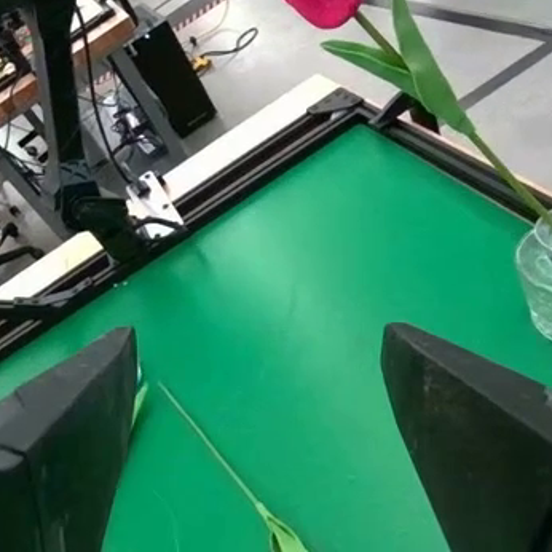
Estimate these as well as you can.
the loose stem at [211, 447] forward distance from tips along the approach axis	30.2 cm
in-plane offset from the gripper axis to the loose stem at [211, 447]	0.3 cm to the left / 27.9 cm down
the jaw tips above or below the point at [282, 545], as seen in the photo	above
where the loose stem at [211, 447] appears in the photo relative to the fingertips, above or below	below
